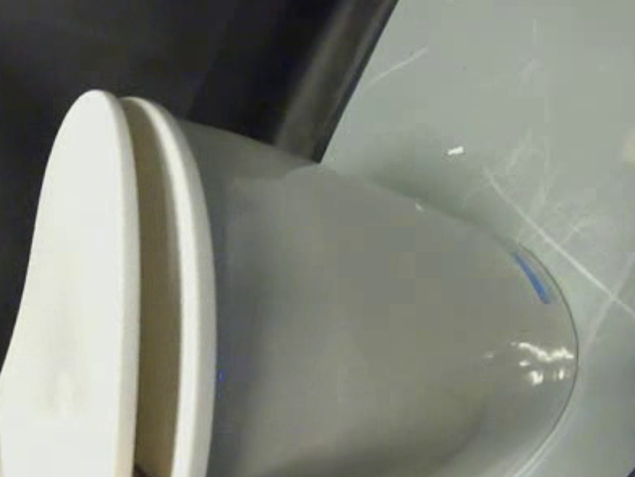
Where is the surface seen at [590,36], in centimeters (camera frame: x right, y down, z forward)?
(30.0, -25.0, 46.8)

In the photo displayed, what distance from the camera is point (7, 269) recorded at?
67.3 cm

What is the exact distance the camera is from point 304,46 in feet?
2.386

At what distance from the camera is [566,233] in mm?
468

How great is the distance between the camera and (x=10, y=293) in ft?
2.282

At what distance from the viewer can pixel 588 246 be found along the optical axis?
17.59 inches

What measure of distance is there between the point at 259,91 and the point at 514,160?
15.01 inches

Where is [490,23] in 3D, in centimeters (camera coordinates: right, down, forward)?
(22.0, -29.8, 56.9)

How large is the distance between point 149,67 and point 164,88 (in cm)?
4.0

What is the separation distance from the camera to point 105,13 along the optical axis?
22.29 inches

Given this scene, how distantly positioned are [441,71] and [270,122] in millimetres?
275

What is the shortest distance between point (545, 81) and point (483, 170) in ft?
0.444

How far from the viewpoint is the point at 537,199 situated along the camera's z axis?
1.634 ft

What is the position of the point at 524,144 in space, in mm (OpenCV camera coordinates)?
(218, -115, 517)

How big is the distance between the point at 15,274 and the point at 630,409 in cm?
78.5

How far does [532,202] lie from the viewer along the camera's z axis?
502 millimetres

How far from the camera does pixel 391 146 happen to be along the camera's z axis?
660mm

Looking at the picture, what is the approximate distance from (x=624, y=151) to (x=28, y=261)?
2.504ft
